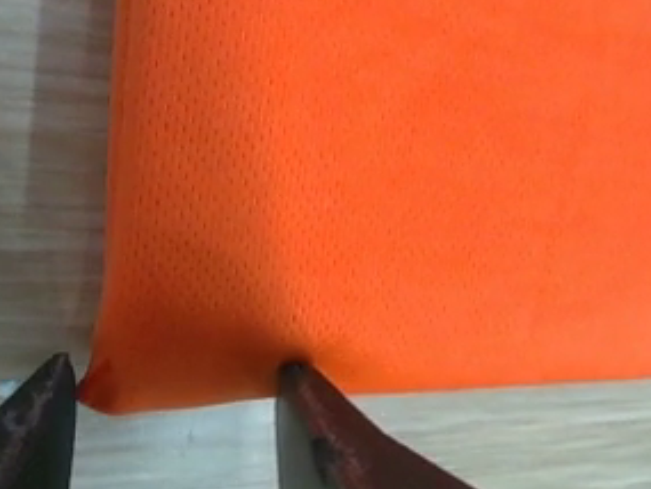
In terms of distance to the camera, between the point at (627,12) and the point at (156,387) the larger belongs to the point at (627,12).
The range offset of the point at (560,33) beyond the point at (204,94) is 2.8 cm.
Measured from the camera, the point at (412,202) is 16.1 cm away.
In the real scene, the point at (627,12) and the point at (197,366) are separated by 10.1 cm, point to point.
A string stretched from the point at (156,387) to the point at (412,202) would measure 5.5 cm.
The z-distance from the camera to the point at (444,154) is 16.2 cm.
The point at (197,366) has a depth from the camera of 15.0 cm.
